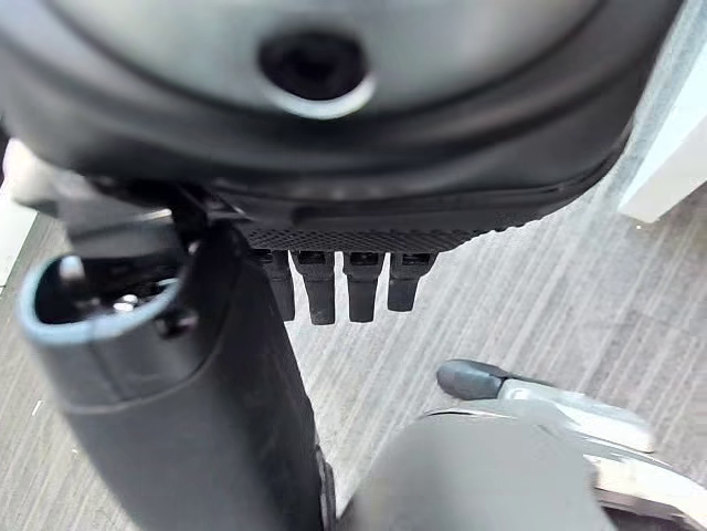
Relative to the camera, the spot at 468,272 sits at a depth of 26 in.
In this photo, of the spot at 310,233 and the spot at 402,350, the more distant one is the spot at 402,350.
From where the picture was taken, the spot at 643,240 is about 22 in away.
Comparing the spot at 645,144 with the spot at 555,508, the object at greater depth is the spot at 645,144.
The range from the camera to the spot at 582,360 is 23 in.
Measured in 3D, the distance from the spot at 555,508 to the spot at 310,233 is 4 in.
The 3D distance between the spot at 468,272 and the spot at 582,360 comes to 10 in.
